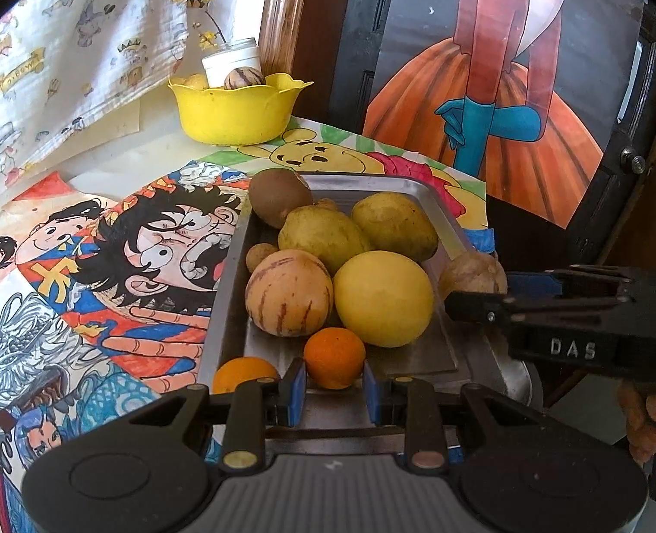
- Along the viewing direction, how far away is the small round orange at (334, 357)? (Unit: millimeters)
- Maybe 148 mm.
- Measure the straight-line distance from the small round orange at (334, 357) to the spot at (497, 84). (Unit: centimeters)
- 73 cm or so.
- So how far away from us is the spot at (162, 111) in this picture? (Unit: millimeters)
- The spot at (162, 111) sits about 444 mm away.
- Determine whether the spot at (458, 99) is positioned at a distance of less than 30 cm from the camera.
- No
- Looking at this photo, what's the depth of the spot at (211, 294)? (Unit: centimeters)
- I'd say 21 cm.
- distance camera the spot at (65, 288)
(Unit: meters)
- Looks like 0.19 m.
